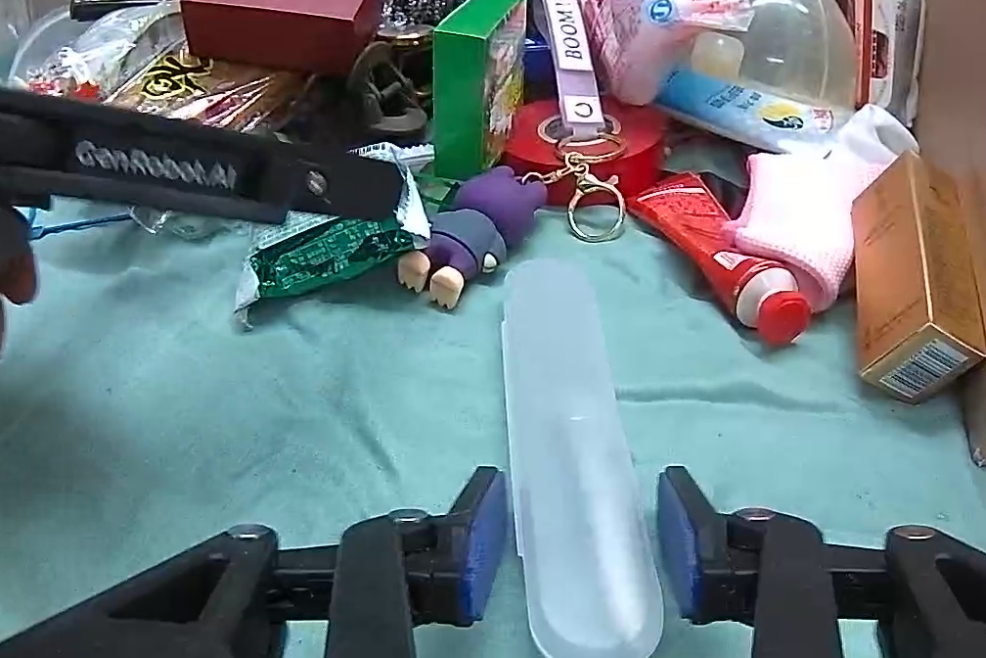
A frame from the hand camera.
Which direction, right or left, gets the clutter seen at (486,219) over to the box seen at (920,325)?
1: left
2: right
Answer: 2
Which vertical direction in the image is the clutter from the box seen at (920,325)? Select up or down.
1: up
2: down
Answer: 1
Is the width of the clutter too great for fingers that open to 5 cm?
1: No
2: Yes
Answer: 1
